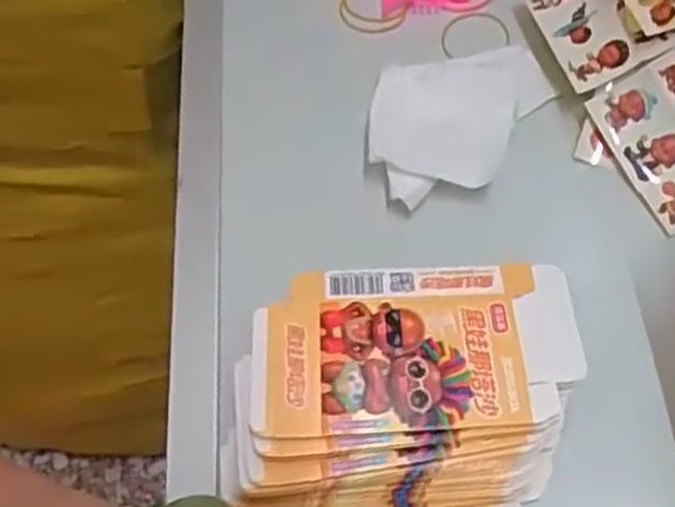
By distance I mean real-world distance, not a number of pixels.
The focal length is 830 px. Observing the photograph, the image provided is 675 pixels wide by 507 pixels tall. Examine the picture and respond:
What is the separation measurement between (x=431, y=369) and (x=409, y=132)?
0.495 ft

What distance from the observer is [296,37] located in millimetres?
553

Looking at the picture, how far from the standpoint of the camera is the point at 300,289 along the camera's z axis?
38.7cm

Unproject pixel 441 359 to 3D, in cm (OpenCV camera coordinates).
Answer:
(4.7, 4.7, 36.6)

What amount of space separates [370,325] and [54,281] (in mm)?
510

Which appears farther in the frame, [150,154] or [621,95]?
[150,154]

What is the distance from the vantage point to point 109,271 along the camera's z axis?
793 millimetres

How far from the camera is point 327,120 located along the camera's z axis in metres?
0.581

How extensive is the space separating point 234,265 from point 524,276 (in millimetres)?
301

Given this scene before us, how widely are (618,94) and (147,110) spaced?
35.6cm

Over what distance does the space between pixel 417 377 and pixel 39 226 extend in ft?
1.643

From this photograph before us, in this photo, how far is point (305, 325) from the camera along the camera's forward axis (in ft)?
1.234

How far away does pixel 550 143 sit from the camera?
0.458 metres

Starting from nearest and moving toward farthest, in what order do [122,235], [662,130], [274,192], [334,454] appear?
1. [334,454]
2. [662,130]
3. [274,192]
4. [122,235]

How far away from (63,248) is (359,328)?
474 mm

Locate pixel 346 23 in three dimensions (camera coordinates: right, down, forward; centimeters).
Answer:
(0.6, -14.8, 53.1)

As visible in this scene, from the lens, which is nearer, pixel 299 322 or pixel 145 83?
pixel 299 322

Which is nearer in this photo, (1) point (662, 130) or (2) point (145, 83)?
(1) point (662, 130)

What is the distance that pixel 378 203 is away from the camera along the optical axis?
23.85 inches

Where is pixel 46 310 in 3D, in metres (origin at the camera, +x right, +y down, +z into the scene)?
(-0.279, 0.055, 0.848)

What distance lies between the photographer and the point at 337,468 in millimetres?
352

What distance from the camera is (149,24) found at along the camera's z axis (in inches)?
23.20

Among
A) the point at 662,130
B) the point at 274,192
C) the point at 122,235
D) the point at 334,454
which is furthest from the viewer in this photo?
the point at 122,235
